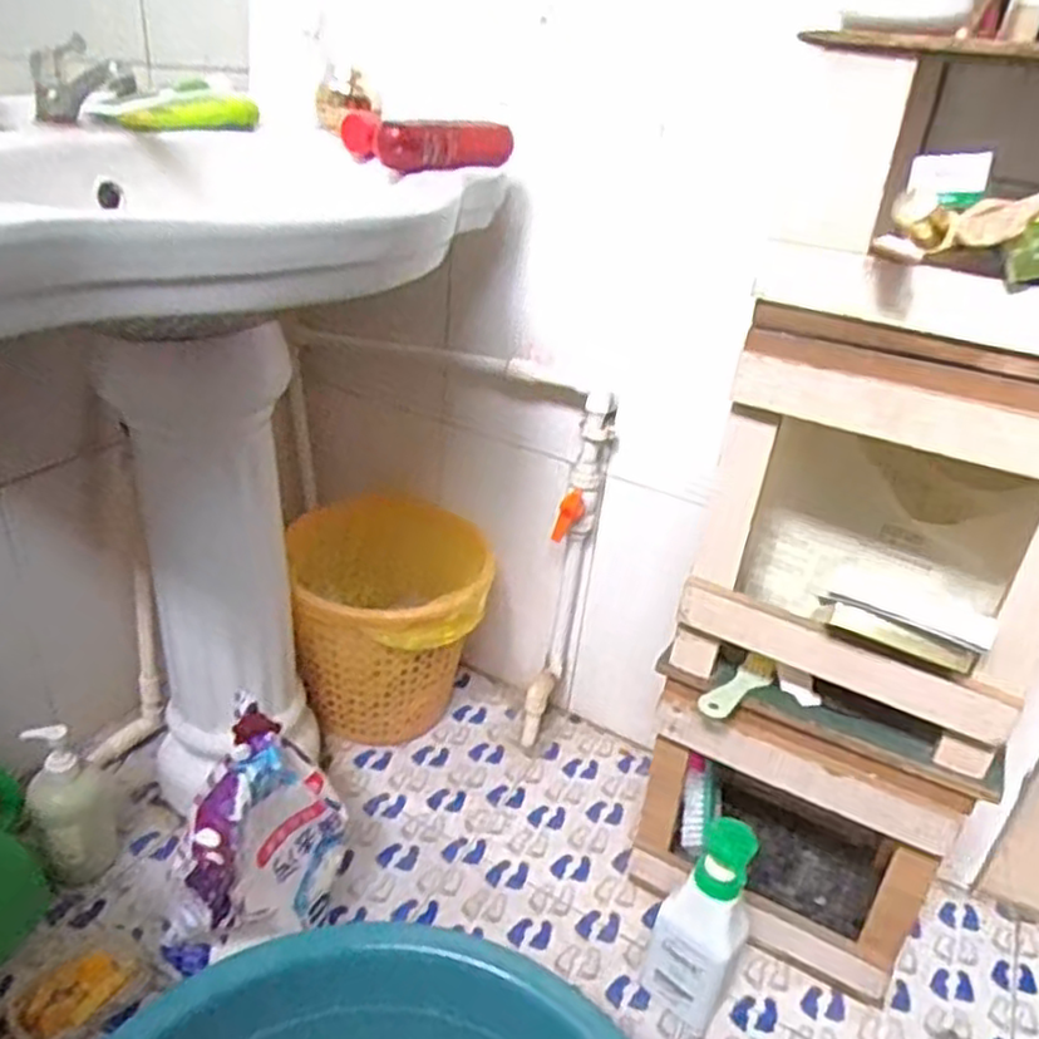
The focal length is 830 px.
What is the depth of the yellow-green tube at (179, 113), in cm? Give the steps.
Opposite edges: (117, 116), (260, 115)
True span ≈ 13.5 cm
Span in pixels = √((260 - 117)² + (116 - 115)²) = 143 px
Depth = focal length × true span / span in pixels = 830 × 13.5 / 143 = 78.4 cm
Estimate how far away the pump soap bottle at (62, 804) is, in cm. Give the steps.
Opposite edges: (62, 723), (79, 885)
True span ≈ 17.3 cm
Span in pixels = √((79 - 62)² + (885 - 723)²) = 163 px
Depth = focal length × true span / span in pixels = 830 × 17.3 / 163 = 88.1 cm
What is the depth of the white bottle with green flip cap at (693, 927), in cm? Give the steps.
Opposite edges: (745, 823), (662, 1028)
True span ≈ 21.7 cm
Span in pixels = √((745 - 662)² + (1028 - 823)²) = 221 px
Depth = focal length × true span / span in pixels = 830 × 21.7 / 221 = 81.5 cm
